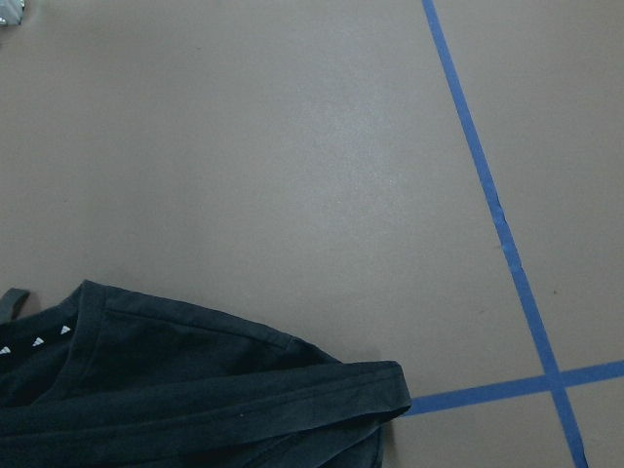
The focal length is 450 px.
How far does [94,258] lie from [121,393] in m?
0.10

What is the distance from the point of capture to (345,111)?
376 mm

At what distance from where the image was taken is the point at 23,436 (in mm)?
271

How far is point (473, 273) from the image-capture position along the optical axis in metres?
0.32

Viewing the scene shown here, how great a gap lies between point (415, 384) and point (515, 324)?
0.08m

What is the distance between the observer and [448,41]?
405 mm

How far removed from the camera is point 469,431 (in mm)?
284

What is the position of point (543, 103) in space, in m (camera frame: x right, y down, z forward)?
(0.194, -0.108, 0.379)

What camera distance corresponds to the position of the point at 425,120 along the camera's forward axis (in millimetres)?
373

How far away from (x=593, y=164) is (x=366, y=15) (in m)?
0.23

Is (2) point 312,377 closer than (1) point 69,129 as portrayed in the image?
Yes

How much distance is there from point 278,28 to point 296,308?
0.26 m

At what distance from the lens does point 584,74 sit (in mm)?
391

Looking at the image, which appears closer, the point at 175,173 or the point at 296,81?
the point at 175,173

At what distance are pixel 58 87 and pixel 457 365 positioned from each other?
1.276 feet

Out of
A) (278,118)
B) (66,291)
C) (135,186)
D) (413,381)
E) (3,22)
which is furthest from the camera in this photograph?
(3,22)

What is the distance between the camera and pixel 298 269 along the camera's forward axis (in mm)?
324

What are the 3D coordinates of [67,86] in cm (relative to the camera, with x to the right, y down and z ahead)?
(-21.0, -12.5, 38.5)

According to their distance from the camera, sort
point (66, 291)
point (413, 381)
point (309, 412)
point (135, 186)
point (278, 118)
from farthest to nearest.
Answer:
point (278, 118), point (135, 186), point (66, 291), point (413, 381), point (309, 412)

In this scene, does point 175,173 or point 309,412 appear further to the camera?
point 175,173

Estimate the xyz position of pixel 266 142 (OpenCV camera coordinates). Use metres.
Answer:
(-0.038, -0.073, 0.365)

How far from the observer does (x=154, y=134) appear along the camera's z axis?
367 mm

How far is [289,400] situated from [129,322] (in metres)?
0.12
